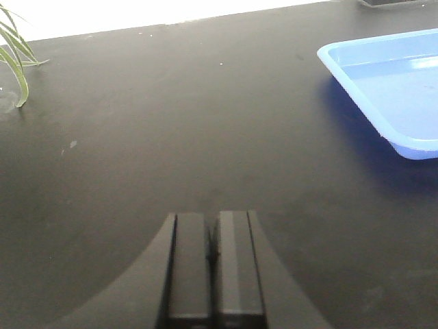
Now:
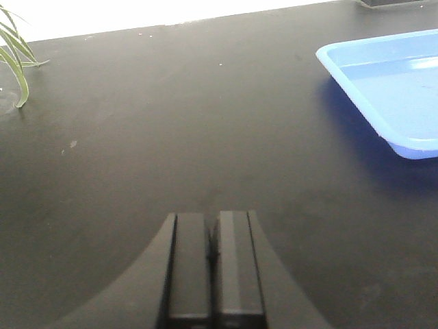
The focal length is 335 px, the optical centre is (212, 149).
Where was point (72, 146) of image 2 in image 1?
[71, 146]
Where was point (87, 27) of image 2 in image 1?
[88, 26]
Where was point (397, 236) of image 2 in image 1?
[400, 237]
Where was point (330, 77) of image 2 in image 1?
[331, 77]
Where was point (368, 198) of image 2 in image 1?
[370, 199]
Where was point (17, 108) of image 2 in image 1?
[17, 108]
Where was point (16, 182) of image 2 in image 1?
[15, 182]
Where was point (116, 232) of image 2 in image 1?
[116, 233]
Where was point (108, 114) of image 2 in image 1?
[108, 113]
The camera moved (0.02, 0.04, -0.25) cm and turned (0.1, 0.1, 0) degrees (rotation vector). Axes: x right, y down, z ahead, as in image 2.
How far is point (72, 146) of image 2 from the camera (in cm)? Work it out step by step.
In image 1: (71, 146)
Lens distortion: small
Without the rotation = (71, 146) rotated by (-0.1, -0.1, 0) degrees = (70, 147)
Parallax in x = 70 - 72 = -2 px, too small to triangulate
Depth ~ 41.2 cm
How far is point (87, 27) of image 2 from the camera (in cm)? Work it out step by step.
In image 1: (88, 26)
Lens distortion: small
Without the rotation = (88, 26) rotated by (-0.1, -0.1, 0) degrees = (87, 27)
Parallax in x = 87 - 87 = 0 px, too small to triangulate
Depth ~ 79.5 cm
